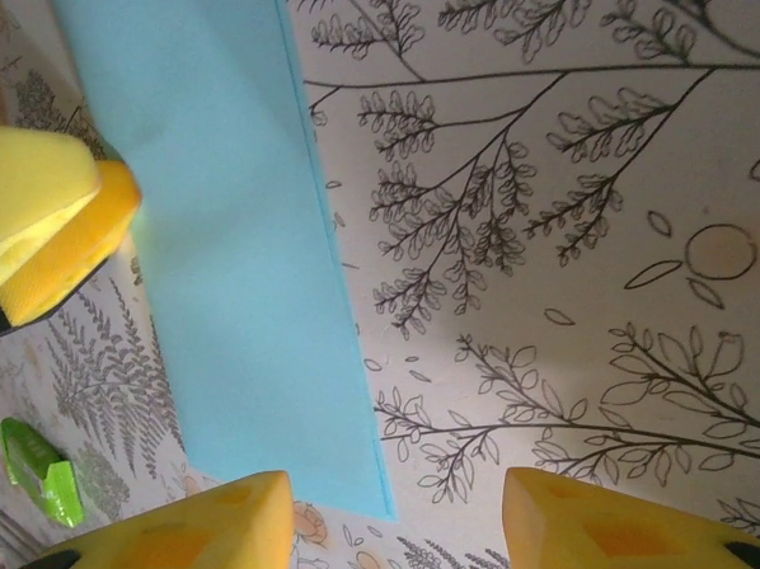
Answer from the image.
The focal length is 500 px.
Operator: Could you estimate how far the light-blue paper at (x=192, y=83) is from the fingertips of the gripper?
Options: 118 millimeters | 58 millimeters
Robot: 118 millimeters
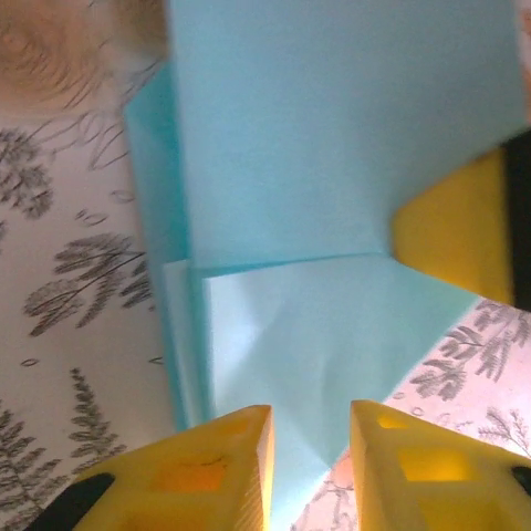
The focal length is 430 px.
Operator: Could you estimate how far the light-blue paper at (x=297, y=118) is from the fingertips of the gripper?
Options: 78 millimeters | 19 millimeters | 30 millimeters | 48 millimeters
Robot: 78 millimeters
